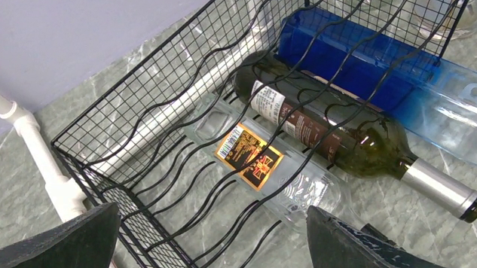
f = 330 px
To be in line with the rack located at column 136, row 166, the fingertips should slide 12.3 centimetres left.
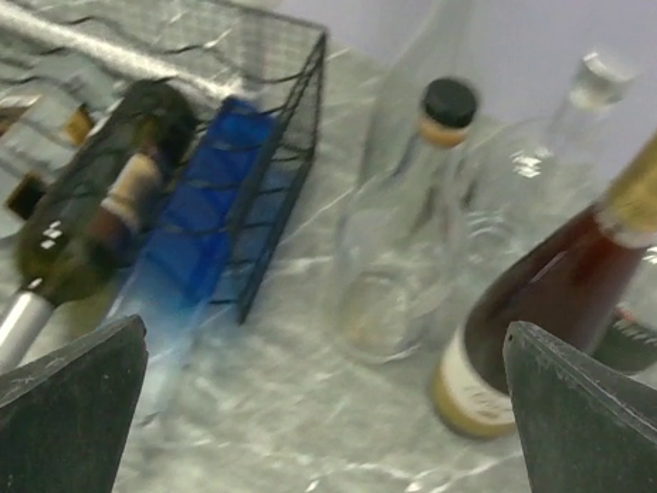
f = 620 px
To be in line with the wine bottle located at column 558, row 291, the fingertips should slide 11.6 centimetres right.
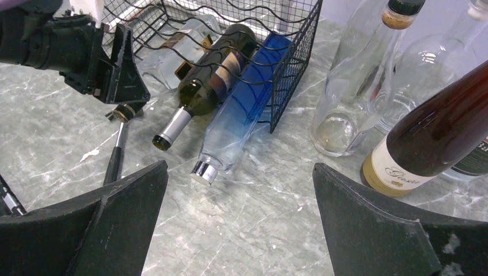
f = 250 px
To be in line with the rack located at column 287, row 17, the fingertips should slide 7.8 centimetres right.
